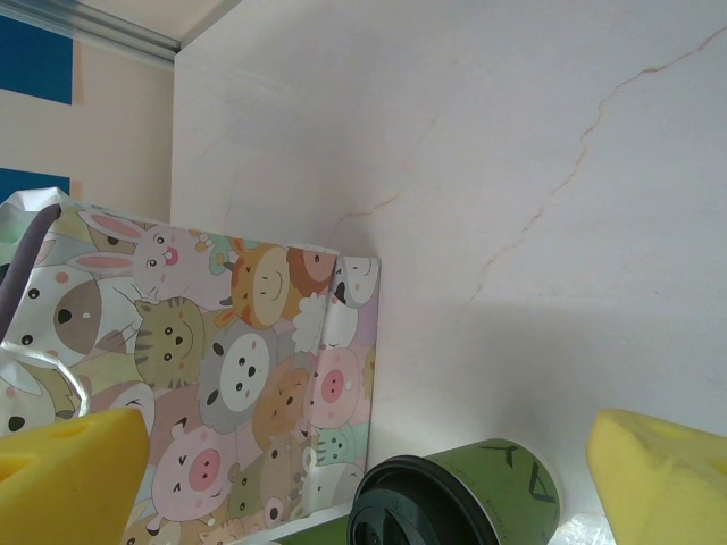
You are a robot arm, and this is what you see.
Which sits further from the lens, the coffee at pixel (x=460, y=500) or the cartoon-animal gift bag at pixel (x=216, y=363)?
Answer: the cartoon-animal gift bag
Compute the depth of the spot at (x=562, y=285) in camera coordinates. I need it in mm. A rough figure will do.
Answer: approx. 275 mm
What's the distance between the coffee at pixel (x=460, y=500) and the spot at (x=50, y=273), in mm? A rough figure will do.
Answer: approx. 211 mm
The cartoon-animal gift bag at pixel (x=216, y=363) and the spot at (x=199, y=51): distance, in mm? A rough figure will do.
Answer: approx. 553 mm
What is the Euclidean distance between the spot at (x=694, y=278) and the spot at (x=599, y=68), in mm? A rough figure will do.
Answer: approx. 132 mm
